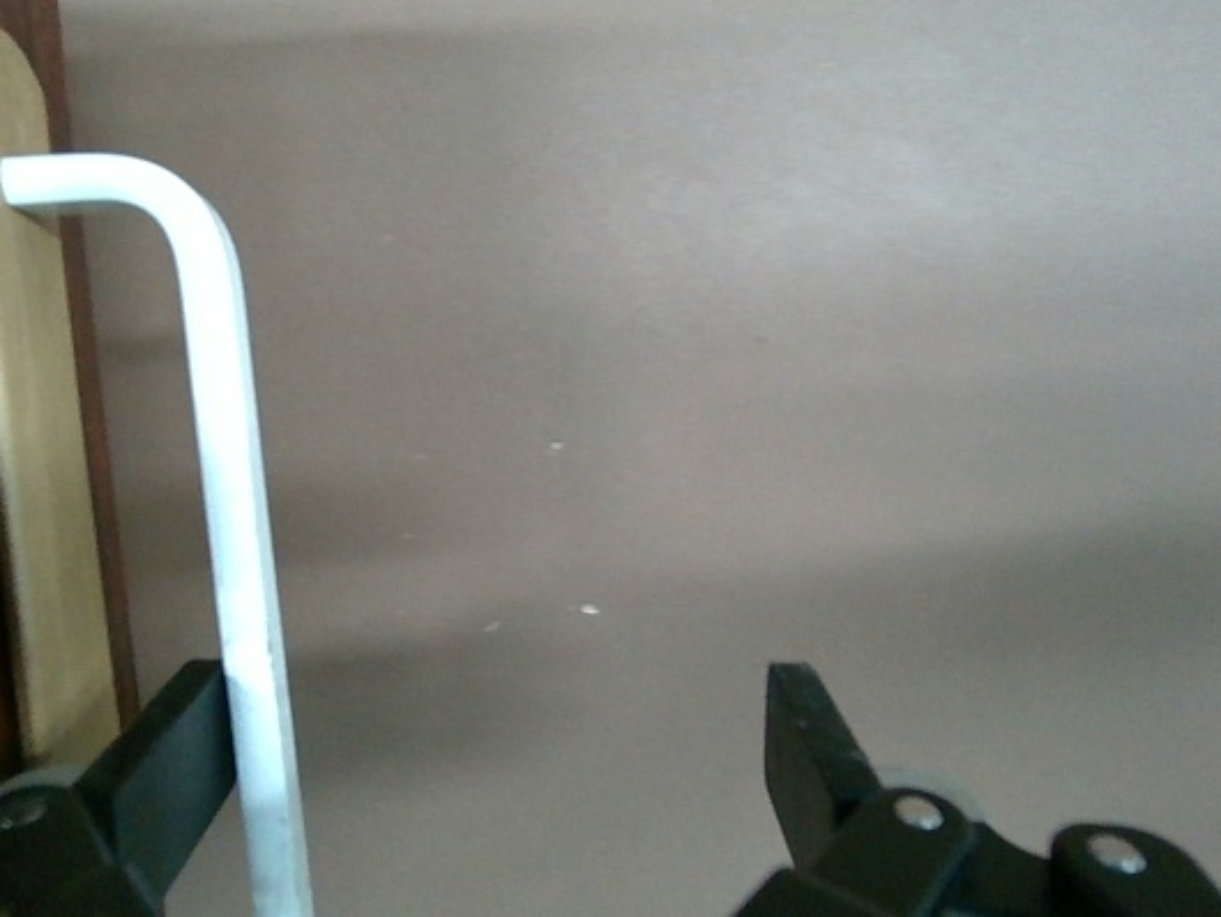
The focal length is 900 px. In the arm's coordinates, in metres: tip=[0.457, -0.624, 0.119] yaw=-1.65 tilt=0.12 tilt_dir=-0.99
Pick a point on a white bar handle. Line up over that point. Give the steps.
White bar handle: pixel (63, 180)
Spot straight below the gripper: (491, 561)
Gap right in the image ≈ -0.066 m
Gap up in the image ≈ 0.093 m
Image right, in the arm's axes = (cos(yaw), sin(yaw)) = (cos(-1.65), sin(-1.65)) = (-0.079, -0.997)
Image up, in the arm's axes = (-sin(yaw), cos(yaw)) = (0.997, -0.079)
Move = gap right · image right + gap up · image up = -0.066 · (-0.079, -0.997) + 0.093 · (0.997, -0.079) = (0.098, 0.058) m
Target = tip + move = (0.457, -0.624) + (0.098, 0.058) = (0.555, -0.566) m
Length of the move = √(0.098² + 0.058²) = 0.114 m
Lined up to begin with (within 0.02 m)? 0.114 ≥ 0.02, so no
